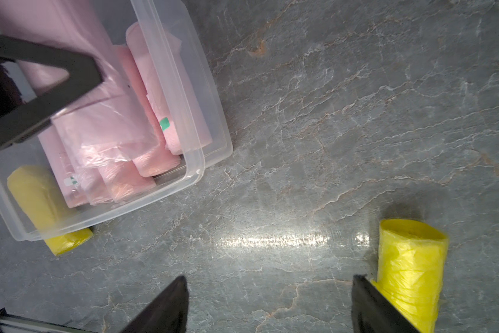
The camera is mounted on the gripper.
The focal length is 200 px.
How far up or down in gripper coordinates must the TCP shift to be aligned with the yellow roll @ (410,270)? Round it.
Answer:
Shift 5 cm down.
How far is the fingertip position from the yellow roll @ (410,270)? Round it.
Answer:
Estimated at 14 cm.
